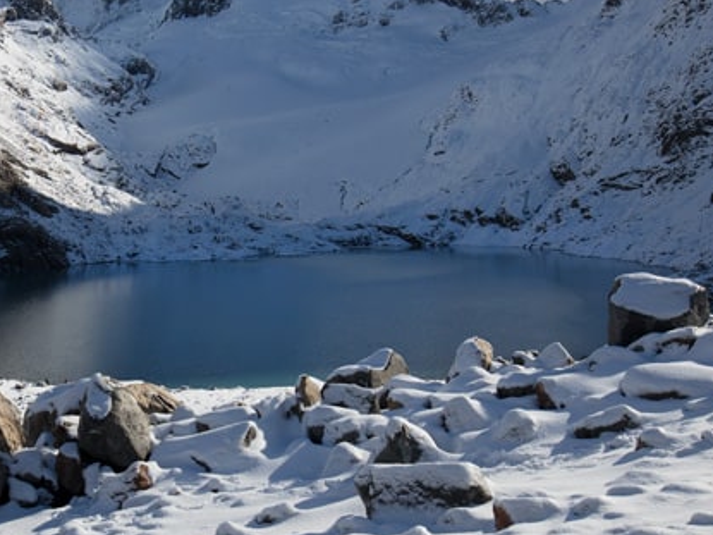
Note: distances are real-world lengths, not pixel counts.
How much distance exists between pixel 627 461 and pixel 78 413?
27.5ft

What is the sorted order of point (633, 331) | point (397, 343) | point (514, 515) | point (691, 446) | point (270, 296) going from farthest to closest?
point (270, 296), point (397, 343), point (633, 331), point (691, 446), point (514, 515)

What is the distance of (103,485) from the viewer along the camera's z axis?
36.7 ft

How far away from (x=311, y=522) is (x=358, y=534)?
120 centimetres

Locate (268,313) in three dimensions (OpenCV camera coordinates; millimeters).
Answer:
(-6054, 3066, 51043)

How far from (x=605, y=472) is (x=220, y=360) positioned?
27.8 meters

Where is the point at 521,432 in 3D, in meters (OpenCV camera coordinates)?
(2.28, 2.45, 12.56)

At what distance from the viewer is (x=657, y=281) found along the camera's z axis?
18153mm

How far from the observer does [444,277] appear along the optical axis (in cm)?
7022

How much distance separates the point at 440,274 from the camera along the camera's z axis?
73247 mm

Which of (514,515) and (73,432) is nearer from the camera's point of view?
(514,515)

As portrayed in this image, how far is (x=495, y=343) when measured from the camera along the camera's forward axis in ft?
129

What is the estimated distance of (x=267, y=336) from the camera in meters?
42.7

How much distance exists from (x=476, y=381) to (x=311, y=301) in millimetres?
40351

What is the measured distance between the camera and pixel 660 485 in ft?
30.3

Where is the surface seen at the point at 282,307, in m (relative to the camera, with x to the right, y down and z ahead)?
(-5.45, 2.75, 54.02)

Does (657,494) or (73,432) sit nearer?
(657,494)

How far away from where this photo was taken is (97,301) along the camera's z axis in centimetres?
5774

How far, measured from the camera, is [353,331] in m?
43.0

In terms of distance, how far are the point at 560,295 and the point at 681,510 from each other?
5128 cm

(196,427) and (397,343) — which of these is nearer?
(196,427)

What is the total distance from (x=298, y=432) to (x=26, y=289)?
59.3 m

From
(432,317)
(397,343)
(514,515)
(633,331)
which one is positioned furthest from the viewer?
(432,317)
